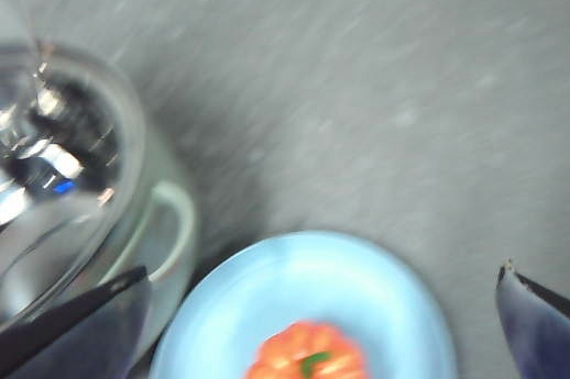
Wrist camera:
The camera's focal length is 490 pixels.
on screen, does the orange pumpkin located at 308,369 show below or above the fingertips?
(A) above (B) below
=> (B) below
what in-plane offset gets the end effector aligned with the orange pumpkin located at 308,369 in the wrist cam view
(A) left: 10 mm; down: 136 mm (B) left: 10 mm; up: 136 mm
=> (A) left: 10 mm; down: 136 mm
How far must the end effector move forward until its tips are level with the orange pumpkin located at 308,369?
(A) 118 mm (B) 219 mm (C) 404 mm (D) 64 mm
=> (A) 118 mm
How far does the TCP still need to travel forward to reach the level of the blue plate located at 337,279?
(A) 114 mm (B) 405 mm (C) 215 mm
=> (C) 215 mm
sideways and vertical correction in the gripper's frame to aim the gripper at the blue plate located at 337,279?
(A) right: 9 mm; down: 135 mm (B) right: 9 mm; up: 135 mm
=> (A) right: 9 mm; down: 135 mm
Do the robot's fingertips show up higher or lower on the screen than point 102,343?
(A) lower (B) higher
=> (B) higher
